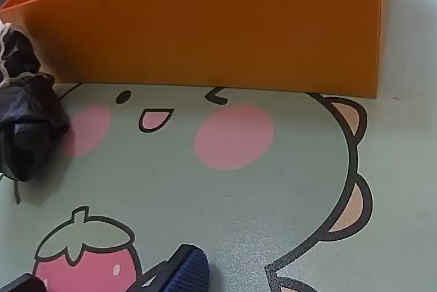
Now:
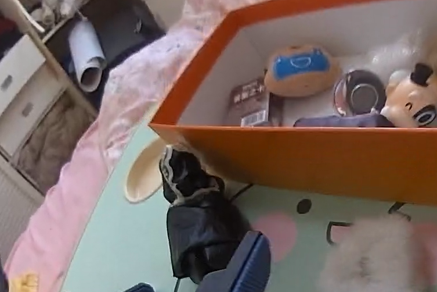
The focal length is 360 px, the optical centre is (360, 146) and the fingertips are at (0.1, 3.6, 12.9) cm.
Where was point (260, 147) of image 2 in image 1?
[89, 15]
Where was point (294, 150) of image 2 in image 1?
[114, 15]
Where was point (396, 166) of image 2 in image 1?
[209, 24]
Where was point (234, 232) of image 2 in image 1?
[48, 113]
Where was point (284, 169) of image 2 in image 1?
[109, 52]
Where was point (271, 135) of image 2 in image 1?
out of view
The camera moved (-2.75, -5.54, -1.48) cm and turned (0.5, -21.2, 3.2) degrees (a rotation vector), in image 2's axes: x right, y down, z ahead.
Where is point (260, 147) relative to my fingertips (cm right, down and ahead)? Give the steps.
In image 1: (89, 15)
Lens distortion: too large to triangulate
Estimated depth ~ 18.0 cm
Right of the camera = (x - centre x) * depth / focal length = (260 - 360) * 18.0 / 360 = -5.0 cm
Down from the camera = (y - centre y) * depth / focal length = (147 - 146) * 18.0 / 360 = 0.1 cm
From the fingertips = (right, down, depth) - fingertips = (-5.0, 0.1, 18.0) - (0.1, 3.6, 12.9) = (-5.1, -3.5, 5.1) cm
Between the fingers? no
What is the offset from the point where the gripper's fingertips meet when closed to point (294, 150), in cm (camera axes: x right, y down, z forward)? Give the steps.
In image 1: (114, 15)
Lens distortion: too large to triangulate
Estimated depth ~ 17.1 cm
Right of the camera = (x - centre x) * depth / focal length = (294 - 360) * 17.1 / 360 = -3.1 cm
Down from the camera = (y - centre y) * depth / focal length = (150 - 146) * 17.1 / 360 = 0.2 cm
From the fingertips = (right, down, depth) - fingertips = (-3.1, 0.2, 17.1) - (0.1, 3.6, 12.9) = (-3.2, -3.4, 4.2) cm
Between the fingers? no
